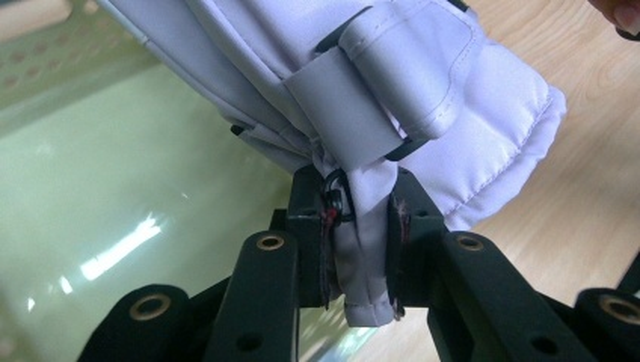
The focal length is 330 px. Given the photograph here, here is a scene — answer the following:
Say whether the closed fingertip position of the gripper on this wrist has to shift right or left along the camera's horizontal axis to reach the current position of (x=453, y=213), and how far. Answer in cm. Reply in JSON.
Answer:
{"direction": "right", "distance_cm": 3.2}

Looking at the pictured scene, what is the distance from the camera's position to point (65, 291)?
20.7cm

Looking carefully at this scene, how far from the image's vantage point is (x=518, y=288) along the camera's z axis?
5.8 centimetres

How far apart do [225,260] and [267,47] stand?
178 millimetres

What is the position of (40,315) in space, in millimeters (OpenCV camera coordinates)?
(-170, 83, 198)

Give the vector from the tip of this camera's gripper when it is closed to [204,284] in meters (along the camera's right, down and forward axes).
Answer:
(-0.087, 0.063, 0.107)

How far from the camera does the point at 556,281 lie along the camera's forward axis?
0.274m

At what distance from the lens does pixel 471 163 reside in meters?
0.101

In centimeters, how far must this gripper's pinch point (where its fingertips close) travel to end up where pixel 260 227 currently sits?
14.0

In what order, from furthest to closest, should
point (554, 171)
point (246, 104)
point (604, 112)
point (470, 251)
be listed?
point (604, 112), point (554, 171), point (246, 104), point (470, 251)

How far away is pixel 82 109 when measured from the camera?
0.247 meters

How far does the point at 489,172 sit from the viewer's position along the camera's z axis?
0.332 feet

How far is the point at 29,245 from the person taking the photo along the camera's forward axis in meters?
0.214

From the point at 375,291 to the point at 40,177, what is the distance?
10.05 inches

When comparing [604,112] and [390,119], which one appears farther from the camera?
[604,112]

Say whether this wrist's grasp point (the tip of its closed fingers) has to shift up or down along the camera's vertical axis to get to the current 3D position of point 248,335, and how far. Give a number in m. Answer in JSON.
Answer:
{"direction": "down", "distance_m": 0.017}

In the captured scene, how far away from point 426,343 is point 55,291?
0.251 m

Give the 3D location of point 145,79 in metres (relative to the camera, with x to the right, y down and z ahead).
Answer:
(-0.142, -0.083, 0.267)

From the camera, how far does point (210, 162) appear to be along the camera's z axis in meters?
0.252

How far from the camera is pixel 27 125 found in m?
0.238

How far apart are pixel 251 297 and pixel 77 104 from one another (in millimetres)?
269

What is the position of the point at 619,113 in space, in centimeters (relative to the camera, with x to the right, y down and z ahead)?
(33.8, -7.5, 36.4)

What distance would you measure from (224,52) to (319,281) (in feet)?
0.208

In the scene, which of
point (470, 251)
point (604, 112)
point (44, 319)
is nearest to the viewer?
point (470, 251)

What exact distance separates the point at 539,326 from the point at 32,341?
9.87 inches
